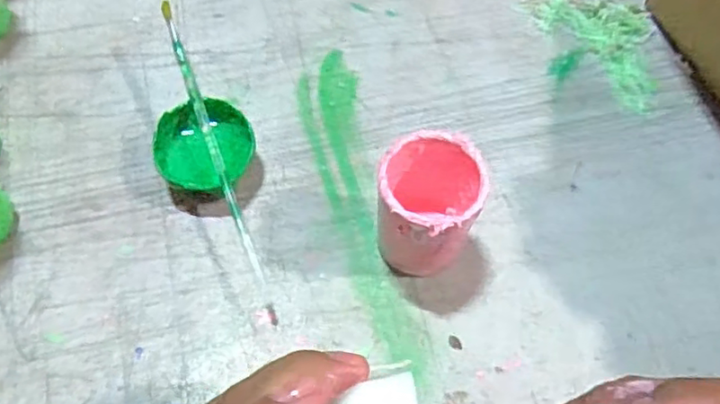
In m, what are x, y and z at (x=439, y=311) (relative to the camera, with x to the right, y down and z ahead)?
(0.041, 0.057, 0.321)

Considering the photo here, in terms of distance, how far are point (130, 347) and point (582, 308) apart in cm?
23.1

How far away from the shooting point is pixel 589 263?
1.107 ft

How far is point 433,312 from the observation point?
32.0 centimetres

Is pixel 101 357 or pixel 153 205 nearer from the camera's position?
pixel 101 357

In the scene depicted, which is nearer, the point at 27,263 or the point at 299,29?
the point at 27,263

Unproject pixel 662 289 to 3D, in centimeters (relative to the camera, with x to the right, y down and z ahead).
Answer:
(15.8, 4.7, 33.3)

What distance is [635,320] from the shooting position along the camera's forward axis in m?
0.323

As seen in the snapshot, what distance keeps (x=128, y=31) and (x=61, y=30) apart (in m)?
0.045

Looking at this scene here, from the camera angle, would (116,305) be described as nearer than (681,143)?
Yes

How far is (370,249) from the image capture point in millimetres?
337

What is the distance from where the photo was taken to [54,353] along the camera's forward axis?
0.300 metres

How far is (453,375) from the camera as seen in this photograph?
0.998 feet

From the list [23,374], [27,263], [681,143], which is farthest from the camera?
[681,143]

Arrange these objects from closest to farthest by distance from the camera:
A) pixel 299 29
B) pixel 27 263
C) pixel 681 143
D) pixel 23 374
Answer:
pixel 23 374 < pixel 27 263 < pixel 681 143 < pixel 299 29

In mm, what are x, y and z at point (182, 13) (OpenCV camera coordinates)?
(-121, -126, 428)

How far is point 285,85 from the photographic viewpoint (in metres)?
0.395

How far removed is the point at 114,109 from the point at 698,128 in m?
0.352

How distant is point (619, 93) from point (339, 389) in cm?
28.5

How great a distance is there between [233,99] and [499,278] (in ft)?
0.629

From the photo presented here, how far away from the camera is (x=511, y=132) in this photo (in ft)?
1.252

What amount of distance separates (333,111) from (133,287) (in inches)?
6.16

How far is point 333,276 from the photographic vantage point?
12.95 inches
